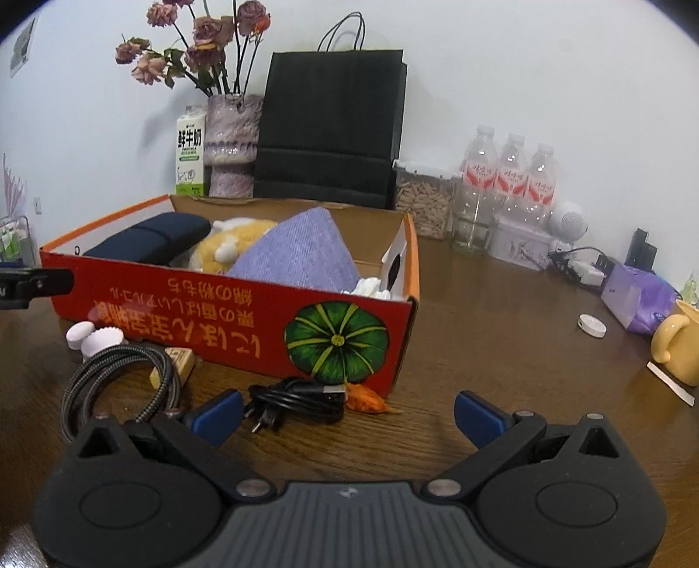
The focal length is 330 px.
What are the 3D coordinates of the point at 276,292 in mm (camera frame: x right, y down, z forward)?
(-40, -12, 172)

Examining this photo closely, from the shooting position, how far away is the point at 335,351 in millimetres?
187

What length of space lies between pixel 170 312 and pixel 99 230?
0.634ft

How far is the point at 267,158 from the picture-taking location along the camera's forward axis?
54.5 cm

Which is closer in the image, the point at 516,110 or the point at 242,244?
the point at 242,244

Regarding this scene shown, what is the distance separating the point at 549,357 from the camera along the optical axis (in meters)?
0.264

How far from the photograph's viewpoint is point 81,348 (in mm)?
177

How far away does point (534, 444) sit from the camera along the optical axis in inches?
2.95

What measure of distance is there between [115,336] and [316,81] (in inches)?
20.39

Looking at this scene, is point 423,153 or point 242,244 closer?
point 242,244

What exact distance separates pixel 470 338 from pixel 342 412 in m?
0.155

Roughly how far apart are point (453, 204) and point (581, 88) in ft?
1.353

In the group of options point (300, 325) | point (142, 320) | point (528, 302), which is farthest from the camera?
point (528, 302)

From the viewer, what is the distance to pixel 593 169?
0.483 meters

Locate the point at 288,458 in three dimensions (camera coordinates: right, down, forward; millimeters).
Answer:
(-33, 75, 158)

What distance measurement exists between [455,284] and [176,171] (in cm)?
63.2

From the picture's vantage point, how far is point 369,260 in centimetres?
39.6

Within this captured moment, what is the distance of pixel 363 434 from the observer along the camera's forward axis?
0.178m

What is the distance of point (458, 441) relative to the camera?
0.177m

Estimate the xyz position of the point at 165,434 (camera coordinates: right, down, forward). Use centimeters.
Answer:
(-4.9, 3.2, 7.2)

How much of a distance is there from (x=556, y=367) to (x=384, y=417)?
178 millimetres

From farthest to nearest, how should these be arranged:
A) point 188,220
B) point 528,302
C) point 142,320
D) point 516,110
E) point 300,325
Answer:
point 516,110
point 528,302
point 188,220
point 142,320
point 300,325

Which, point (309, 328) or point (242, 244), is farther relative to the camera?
point (242, 244)
